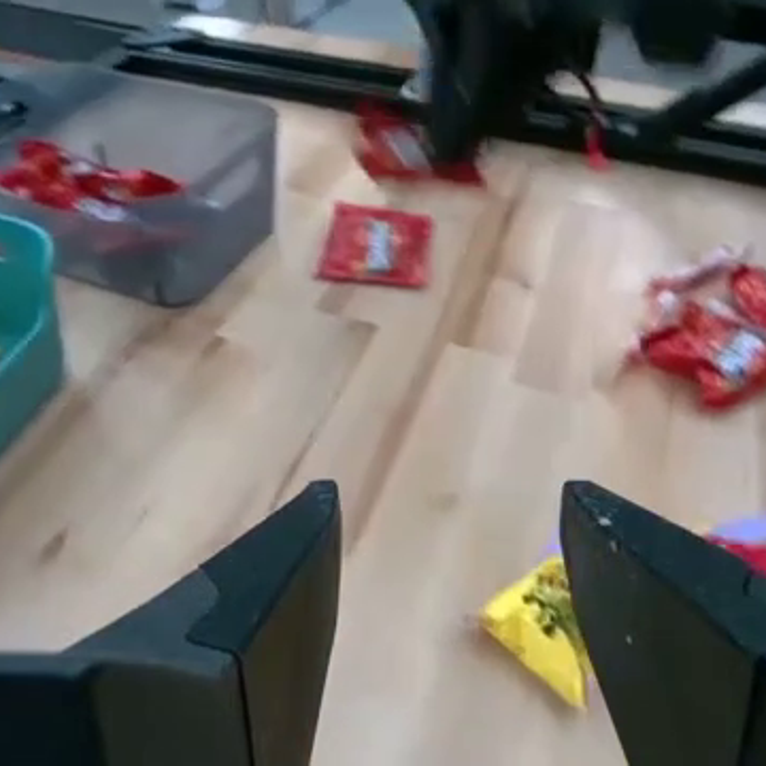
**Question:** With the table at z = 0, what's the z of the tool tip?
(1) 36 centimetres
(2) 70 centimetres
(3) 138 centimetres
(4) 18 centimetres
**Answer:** 4

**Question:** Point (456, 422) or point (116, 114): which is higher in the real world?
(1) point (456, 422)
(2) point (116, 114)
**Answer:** 2

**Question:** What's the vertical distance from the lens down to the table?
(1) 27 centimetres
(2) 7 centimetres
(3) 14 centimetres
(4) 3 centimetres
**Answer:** 1

